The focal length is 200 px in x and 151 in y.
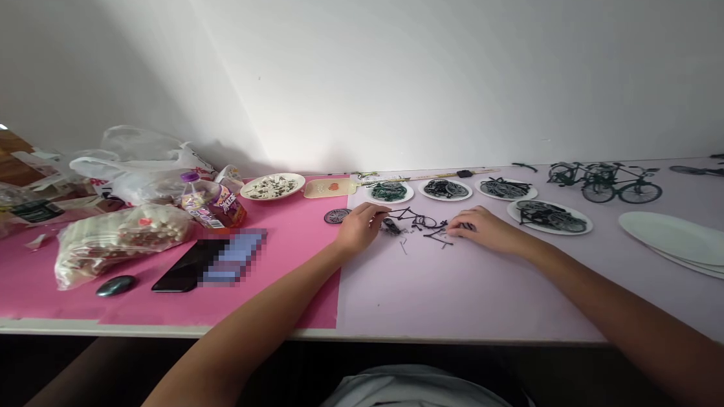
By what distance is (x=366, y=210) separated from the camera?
0.387 m

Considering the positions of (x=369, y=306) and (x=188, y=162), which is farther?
(x=188, y=162)

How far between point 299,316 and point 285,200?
431mm

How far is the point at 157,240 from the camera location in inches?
17.54

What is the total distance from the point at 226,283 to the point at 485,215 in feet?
1.712

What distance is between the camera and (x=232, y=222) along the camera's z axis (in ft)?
1.649

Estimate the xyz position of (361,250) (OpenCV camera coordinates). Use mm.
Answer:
(-3, 116, 391)

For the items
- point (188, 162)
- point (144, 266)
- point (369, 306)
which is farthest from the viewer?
point (188, 162)

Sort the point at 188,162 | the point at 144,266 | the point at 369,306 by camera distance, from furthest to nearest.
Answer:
the point at 188,162 → the point at 144,266 → the point at 369,306

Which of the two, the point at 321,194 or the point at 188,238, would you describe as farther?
the point at 321,194

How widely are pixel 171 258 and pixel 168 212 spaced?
5.55 inches

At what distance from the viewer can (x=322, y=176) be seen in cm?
75.5

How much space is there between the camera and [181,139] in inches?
27.07

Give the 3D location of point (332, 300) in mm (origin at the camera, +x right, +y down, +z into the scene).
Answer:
(-51, 212, 349)

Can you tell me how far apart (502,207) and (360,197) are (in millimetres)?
372

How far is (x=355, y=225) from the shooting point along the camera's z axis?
0.376m

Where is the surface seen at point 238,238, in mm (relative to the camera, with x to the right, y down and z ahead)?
(-284, 104, 460)

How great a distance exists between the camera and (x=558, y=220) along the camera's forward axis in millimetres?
481

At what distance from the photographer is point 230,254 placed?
435 mm

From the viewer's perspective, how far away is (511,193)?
58.5 centimetres

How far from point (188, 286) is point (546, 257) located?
0.618 m

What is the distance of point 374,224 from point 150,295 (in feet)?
1.475
